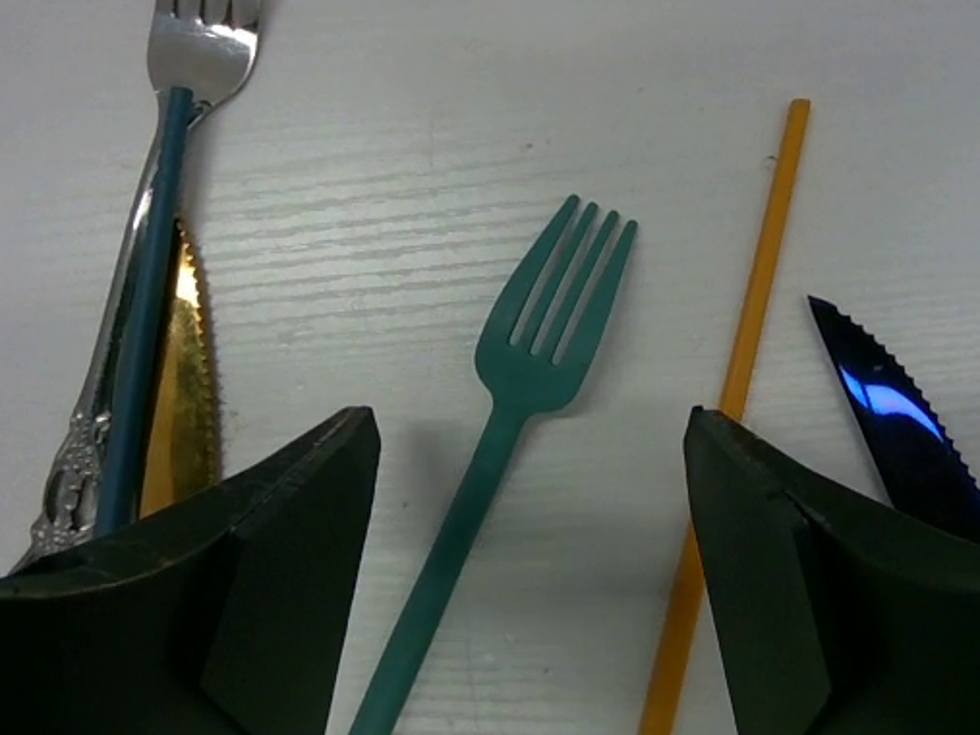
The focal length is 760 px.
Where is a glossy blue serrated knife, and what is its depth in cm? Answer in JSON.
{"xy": [901, 420], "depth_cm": 15.9}
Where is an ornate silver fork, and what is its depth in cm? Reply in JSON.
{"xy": [207, 33], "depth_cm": 17.8}
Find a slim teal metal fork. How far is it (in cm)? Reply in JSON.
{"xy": [544, 325], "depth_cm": 16.2}
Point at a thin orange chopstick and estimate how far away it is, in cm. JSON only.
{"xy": [747, 362], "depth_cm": 16.3}
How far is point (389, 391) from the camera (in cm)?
17.1
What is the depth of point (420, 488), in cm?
16.9
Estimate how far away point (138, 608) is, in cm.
6.4
